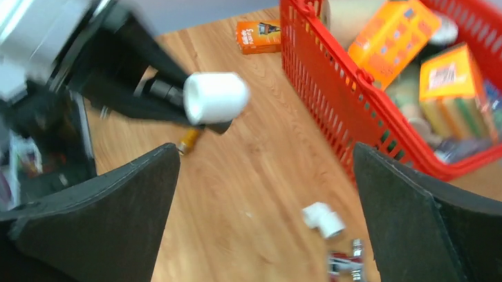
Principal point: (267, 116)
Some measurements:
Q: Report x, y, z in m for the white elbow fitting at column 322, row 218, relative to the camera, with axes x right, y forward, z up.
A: 0.086, 0.464, -0.160
